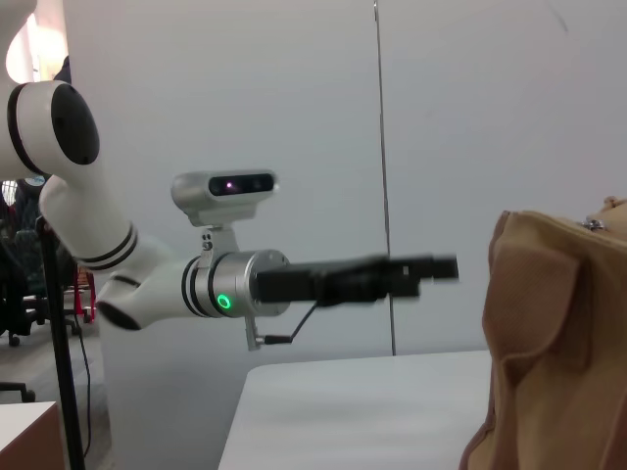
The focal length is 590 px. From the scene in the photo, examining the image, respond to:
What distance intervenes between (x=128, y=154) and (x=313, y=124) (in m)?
0.246

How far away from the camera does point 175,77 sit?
30.15 inches

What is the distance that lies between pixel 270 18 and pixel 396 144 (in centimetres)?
22.5

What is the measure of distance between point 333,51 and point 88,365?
2.288 m

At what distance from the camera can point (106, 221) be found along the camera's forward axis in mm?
536

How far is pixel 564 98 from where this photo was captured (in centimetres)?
76.7

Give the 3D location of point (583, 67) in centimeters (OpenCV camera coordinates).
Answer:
(33.4, -21.5, 76.1)

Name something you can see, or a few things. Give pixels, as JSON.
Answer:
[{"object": "bag", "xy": [549, 334]}]

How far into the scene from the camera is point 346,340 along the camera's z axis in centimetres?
81.9

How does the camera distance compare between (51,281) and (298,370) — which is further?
(51,281)

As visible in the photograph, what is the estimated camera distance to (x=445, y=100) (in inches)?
30.21

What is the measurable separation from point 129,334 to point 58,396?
200.0 cm

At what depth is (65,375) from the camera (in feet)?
5.456

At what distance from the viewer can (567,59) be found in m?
0.759

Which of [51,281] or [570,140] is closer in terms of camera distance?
[570,140]

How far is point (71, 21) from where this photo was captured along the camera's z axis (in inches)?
29.78

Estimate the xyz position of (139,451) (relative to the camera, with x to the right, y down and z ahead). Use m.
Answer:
(-0.254, 0.304, 0.843)
